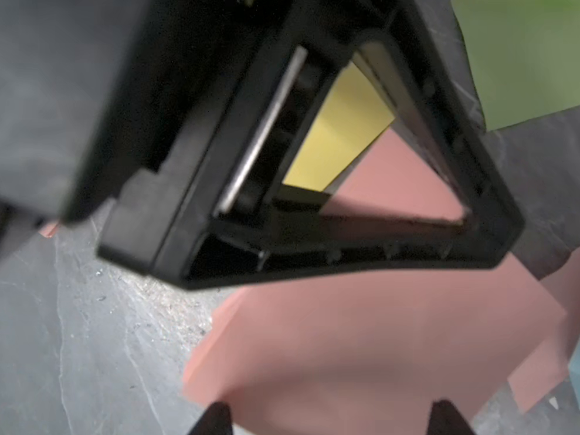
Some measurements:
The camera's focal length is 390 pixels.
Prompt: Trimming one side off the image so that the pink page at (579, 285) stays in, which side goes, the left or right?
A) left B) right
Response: A

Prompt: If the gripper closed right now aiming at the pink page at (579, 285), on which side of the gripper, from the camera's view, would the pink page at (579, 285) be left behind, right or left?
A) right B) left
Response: A

